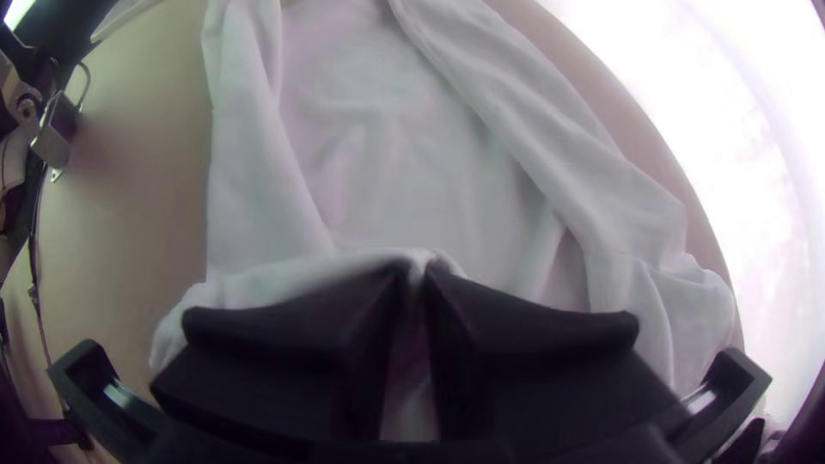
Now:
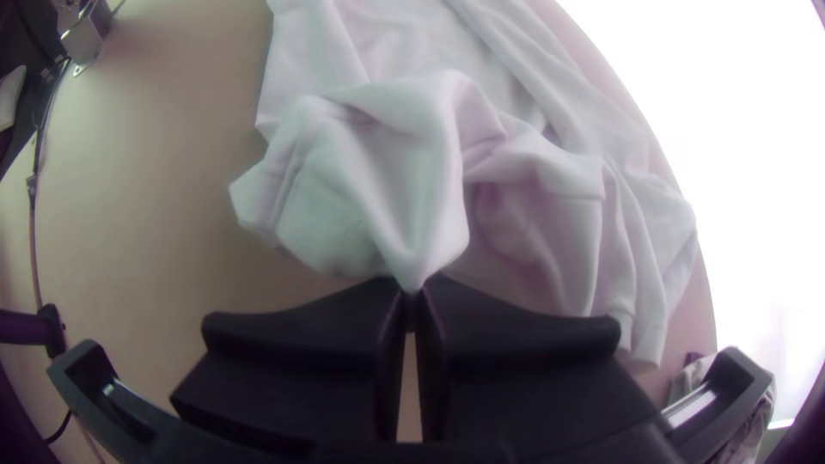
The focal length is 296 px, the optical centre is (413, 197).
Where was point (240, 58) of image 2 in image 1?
[184, 186]
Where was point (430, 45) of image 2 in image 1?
[406, 141]
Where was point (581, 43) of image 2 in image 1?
[600, 84]
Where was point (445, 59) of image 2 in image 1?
[425, 160]
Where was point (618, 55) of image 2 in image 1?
[641, 86]
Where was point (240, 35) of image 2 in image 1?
[183, 151]
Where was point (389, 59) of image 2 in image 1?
[350, 175]
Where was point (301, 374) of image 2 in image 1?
on the gripper
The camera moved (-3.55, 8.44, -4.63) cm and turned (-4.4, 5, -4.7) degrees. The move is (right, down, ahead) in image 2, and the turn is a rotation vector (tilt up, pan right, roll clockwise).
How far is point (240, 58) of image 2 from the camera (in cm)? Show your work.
Same point in image 1: (184, 186)
Lens distortion: too large to triangulate
Estimated depth ~ 20.1 cm
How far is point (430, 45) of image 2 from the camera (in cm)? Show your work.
Same point in image 1: (406, 141)
Lens distortion: too large to triangulate
Estimated depth ~ 24.9 cm
